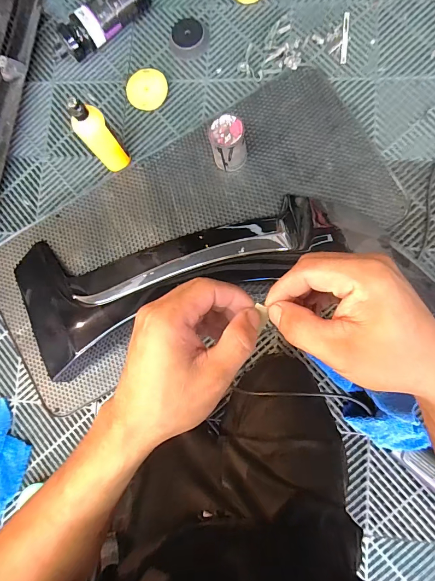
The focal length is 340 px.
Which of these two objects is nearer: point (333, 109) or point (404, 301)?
point (404, 301)

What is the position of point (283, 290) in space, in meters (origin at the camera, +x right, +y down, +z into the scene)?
(0.047, 0.000, 0.238)

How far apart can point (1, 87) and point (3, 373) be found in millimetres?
698

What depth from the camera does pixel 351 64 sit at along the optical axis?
77.6cm

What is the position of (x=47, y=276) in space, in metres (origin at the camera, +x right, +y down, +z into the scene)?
(-0.369, -0.031, 0.730)

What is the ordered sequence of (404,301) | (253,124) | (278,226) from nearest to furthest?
(404,301), (278,226), (253,124)

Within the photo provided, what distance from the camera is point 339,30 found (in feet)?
2.56

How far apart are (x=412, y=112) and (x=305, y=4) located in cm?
36.6

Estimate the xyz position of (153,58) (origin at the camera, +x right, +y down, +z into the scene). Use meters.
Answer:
(-0.157, -0.572, 0.832)

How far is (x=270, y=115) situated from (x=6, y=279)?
28.42 inches

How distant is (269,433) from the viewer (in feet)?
1.78

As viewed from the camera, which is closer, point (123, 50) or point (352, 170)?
point (352, 170)

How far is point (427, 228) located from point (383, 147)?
0.671ft

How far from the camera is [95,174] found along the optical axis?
819 millimetres

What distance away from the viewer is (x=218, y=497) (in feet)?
1.65

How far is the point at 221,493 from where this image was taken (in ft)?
1.66

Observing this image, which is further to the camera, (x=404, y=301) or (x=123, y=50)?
(x=123, y=50)

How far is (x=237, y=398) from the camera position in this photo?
645 millimetres

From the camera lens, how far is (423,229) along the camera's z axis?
72.8cm

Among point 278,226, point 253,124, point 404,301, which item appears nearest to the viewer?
point 404,301

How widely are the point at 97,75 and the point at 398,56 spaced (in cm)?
71.5

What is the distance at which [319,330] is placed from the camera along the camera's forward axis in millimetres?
213

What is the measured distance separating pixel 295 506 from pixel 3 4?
48.73 inches
